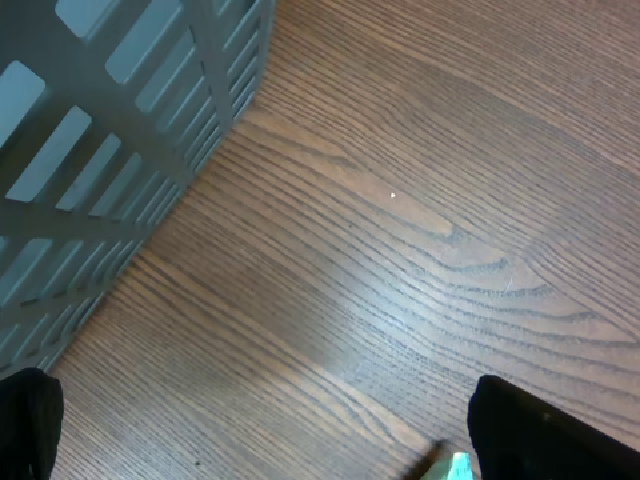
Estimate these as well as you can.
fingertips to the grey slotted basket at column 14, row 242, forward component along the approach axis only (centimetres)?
About 4.3 cm along the axis.
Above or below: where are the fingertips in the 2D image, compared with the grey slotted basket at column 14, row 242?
In the 2D image, the fingertips are below the grey slotted basket at column 14, row 242.
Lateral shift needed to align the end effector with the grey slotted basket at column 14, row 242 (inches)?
Around 2.8 in left.
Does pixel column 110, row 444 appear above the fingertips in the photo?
No.
